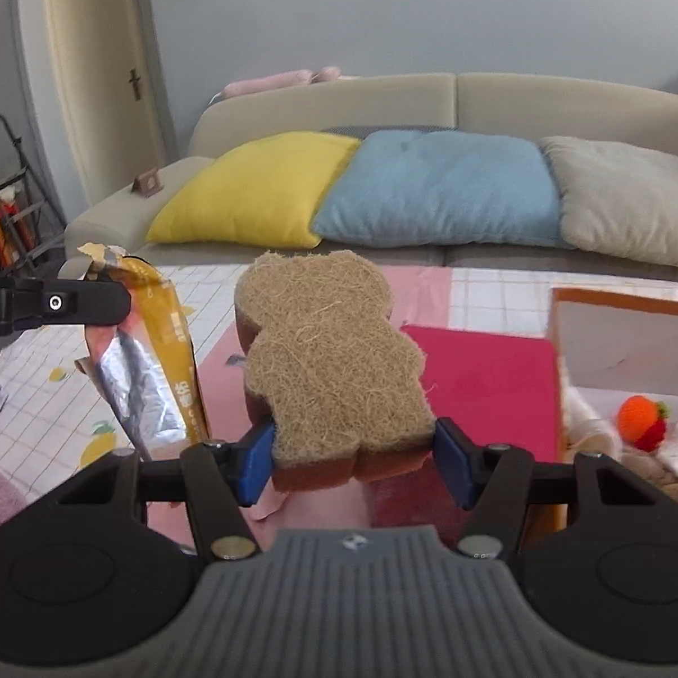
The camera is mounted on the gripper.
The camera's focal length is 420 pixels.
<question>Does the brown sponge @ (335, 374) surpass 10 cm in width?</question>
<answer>no</answer>
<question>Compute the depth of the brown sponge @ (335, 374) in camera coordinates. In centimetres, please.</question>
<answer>14.4</answer>
